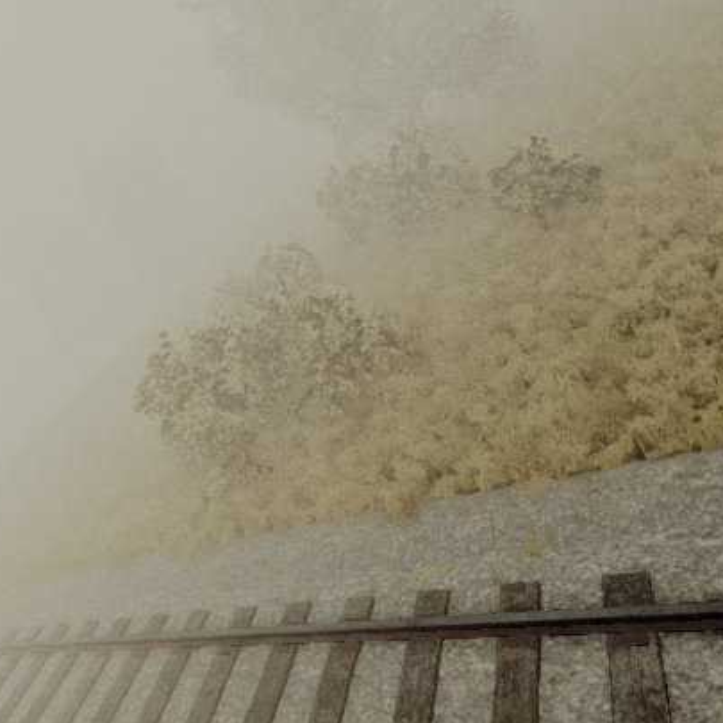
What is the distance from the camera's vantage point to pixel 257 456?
40.8 ft

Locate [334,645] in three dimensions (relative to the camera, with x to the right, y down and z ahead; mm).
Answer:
(-350, 3276, 7122)

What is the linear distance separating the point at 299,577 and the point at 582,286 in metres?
6.94

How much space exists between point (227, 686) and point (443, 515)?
3.51 m

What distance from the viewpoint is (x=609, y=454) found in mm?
7437

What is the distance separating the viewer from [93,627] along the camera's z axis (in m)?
10.5

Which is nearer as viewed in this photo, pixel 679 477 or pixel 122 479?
pixel 679 477

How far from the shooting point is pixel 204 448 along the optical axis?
12436 mm

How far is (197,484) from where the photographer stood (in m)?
13.2

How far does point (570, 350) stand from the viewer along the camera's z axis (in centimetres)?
934

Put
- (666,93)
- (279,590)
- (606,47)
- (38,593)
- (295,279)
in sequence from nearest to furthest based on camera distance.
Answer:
1. (279,590)
2. (38,593)
3. (666,93)
4. (295,279)
5. (606,47)

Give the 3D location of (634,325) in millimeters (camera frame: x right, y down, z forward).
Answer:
(4171, -611, 9168)

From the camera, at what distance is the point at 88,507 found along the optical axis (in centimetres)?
1598

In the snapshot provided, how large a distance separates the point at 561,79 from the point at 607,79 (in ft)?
10.3

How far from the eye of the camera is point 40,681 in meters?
10.3

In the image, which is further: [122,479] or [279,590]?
[122,479]

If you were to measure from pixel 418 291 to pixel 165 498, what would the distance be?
8.20 metres

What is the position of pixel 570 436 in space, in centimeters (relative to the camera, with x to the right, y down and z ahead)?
(267, 91, 779)

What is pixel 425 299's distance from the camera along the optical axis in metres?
13.6

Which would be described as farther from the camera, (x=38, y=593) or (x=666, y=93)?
(x=666, y=93)

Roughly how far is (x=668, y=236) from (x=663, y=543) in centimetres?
677

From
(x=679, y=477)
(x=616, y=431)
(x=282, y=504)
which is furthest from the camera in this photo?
(x=282, y=504)
